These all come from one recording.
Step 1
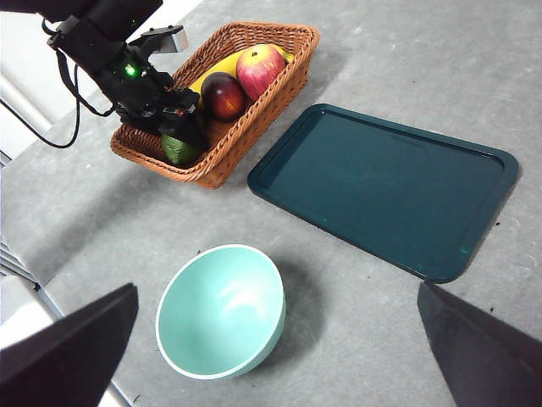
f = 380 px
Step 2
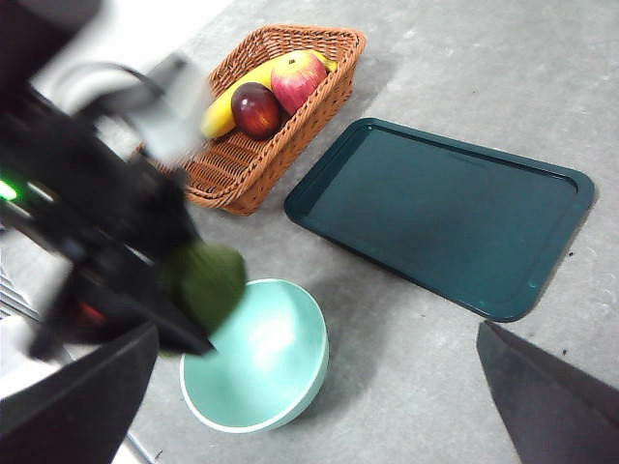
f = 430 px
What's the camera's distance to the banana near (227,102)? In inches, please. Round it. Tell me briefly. Close to 22 in.
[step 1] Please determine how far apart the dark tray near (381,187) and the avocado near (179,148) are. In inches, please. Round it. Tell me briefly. Around 10 in, point to point.
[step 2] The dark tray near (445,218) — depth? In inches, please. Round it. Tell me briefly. Estimated at 16 in.
